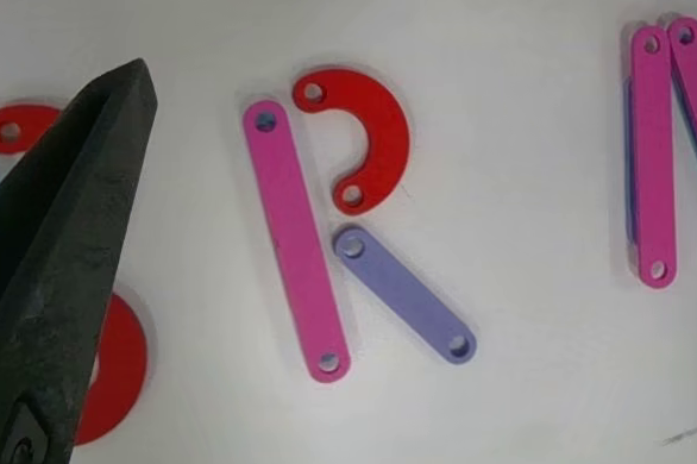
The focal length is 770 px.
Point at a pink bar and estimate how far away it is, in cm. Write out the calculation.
Position in the image: (265, 121)
Endpoints: (260, 101), (332, 381)
Apparent span = sqrt((332 - 260)^2 + (381 - 101)^2) = 289 px
True span ≈ 13.2 cm
Distance from the camera = focal length * true span / apparent span = 770 * 13.2 / 289 = 35.2 cm
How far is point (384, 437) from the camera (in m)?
0.366
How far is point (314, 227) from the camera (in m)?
0.345
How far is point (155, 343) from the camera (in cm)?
34.2
